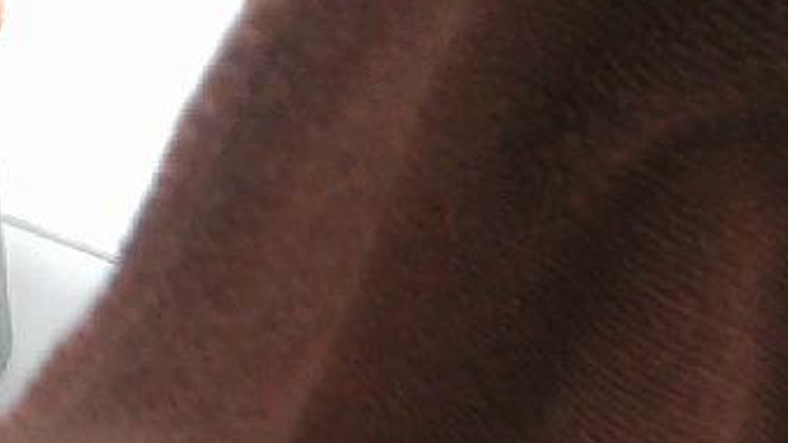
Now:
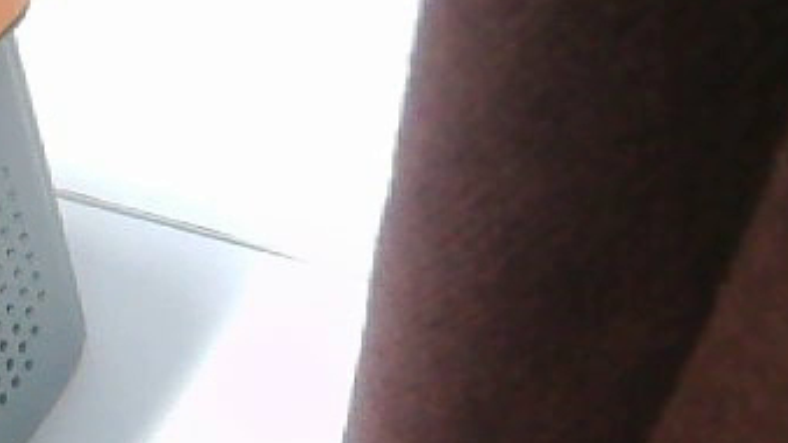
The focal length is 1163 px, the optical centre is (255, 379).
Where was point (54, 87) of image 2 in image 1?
[11, 117]
